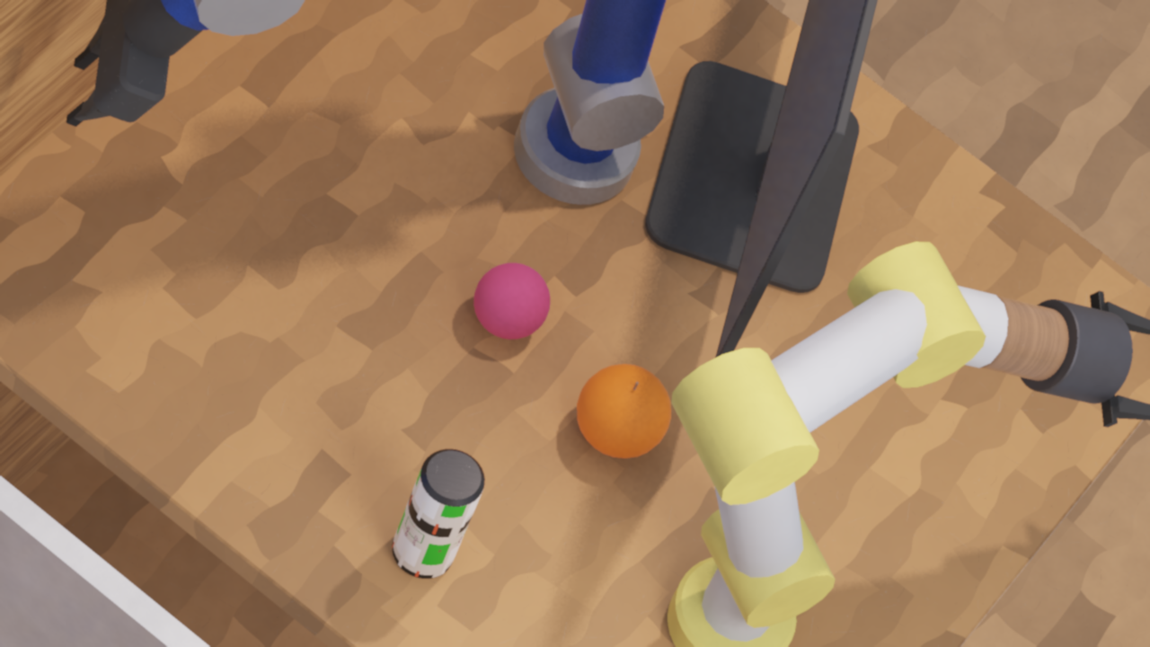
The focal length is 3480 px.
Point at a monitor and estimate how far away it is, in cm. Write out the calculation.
Pixel: (765, 163)
Endpoints: (665, 147), (844, 190)
Span in the image = sqrt((844 - 665)^2 + (190 - 147)^2) = 184 px
Real span ≈ 17.1 cm
Depth = focal length * real span / span in the image = 3480 * 17.1 / 184 = 323.4 cm
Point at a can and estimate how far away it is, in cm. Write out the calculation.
Pixel: (437, 513)
Endpoints: (408, 501), (467, 526)
Span in the image = sqrt((467 - 408)^2 + (526 - 501)^2) = 64 px
Real span ≈ 5.2 cm
Depth = focal length * real span / span in the image = 3480 * 5.2 / 64 = 282.8 cm
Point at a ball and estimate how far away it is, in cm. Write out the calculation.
Pixel: (511, 301)
Endpoints: (478, 318), (545, 284)
Span in the image = sqrt((545 - 478)^2 + (318 - 284)^2) = 75 px
Real span ≈ 6.5 cm
Depth = focal length * real span / span in the image = 3480 * 6.5 / 75 = 301.6 cm
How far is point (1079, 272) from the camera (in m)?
3.227
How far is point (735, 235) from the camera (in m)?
3.146
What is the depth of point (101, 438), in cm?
289.8
